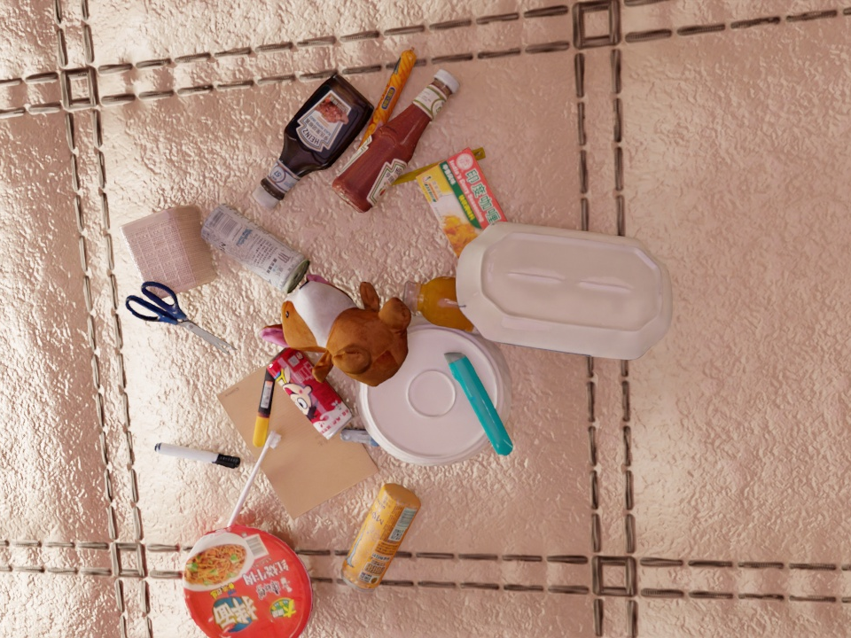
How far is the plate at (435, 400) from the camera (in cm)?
106.6
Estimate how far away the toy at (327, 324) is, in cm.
103.5
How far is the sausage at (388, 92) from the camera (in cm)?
105.5
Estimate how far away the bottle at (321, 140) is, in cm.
107.6
